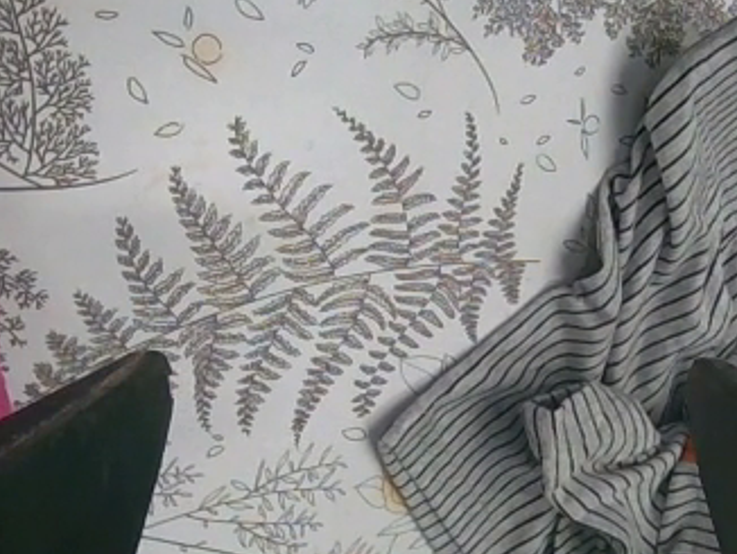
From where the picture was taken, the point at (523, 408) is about 11.4 inches away.
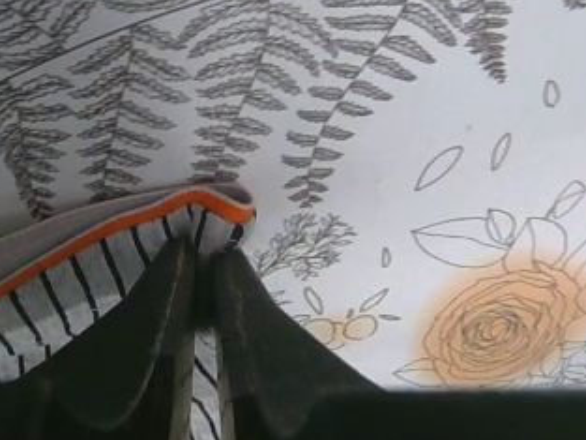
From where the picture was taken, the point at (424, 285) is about 6.9 inches away.
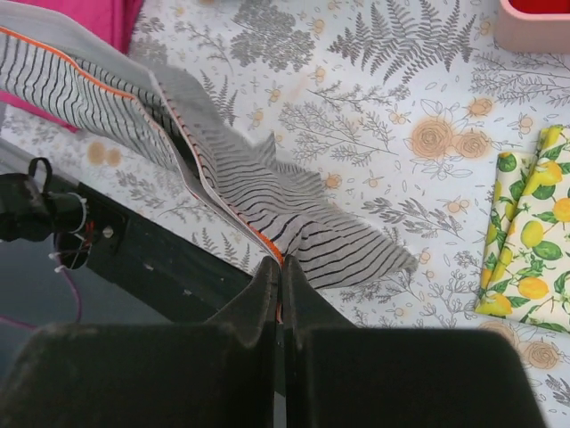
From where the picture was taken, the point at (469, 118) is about 14.3 inches away.
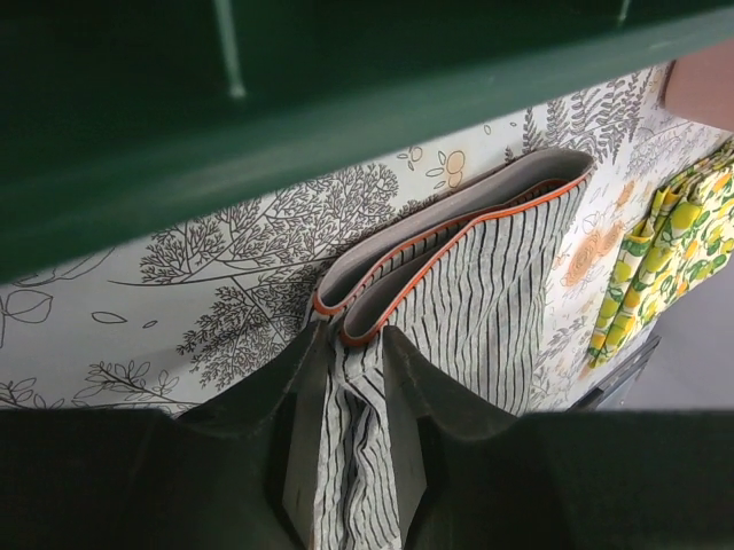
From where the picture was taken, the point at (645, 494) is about 1.2 inches away.
